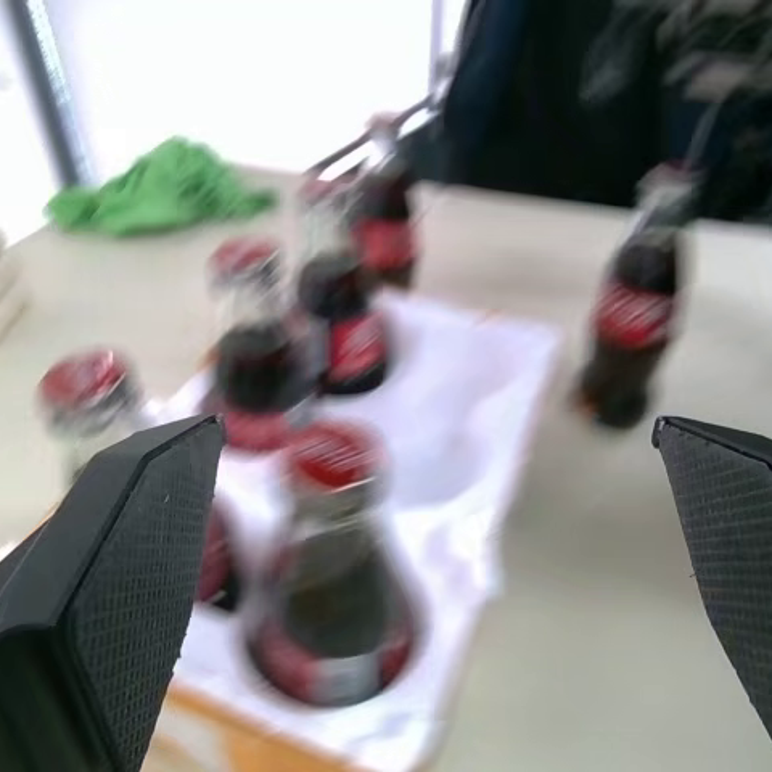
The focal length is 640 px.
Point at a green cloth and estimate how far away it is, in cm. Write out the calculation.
Position in the image: (177, 185)
Endpoints: (49, 203), (236, 174)
Span in the image = sqrt((236 - 49)^2 + (203 - 174)^2) = 189 px
True span ≈ 20.8 cm
Depth = focal length * true span / span in the image = 640 * 20.8 / 189 = 70.4 cm
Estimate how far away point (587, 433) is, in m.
0.444
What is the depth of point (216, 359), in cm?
28.7
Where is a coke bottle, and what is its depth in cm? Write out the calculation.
Position in the image: (637, 301)
Endpoints: (606, 425), (671, 188)
Span in the image = sqrt((671 - 606)^2 + (425 - 188)^2) = 246 px
True span ≈ 16.0 cm
Depth = focal length * true span / span in the image = 640 * 16.0 / 246 = 41.6 cm
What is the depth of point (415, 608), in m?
0.232
